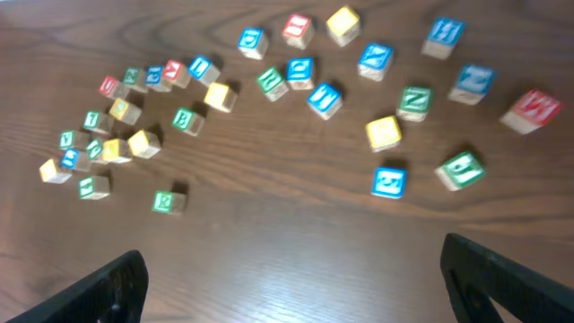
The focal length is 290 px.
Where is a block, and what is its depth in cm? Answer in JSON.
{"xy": [534, 109], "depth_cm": 29.5}
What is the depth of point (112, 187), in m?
0.48
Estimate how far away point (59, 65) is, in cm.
57.8
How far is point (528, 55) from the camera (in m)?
0.33
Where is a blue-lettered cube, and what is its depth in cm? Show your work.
Pixel: (445, 34)
Edge pixels: (431, 31), (454, 44)
Apparent size = sqrt((454 - 431)**2 + (44 - 31)**2) = 26 px
Real size ~ 3.0 cm
Depth = focal length * real size / apparent size = 290 * 3.0 / 26 = 33.5 cm
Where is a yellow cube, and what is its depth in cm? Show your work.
Pixel: (383, 131)
Edge pixels: (368, 138), (399, 128)
Apparent size = sqrt((399 - 368)**2 + (138 - 128)**2) = 33 px
Real size ~ 3.6 cm
Depth = focal length * real size / apparent size = 290 * 3.6 / 33 = 31.6 cm
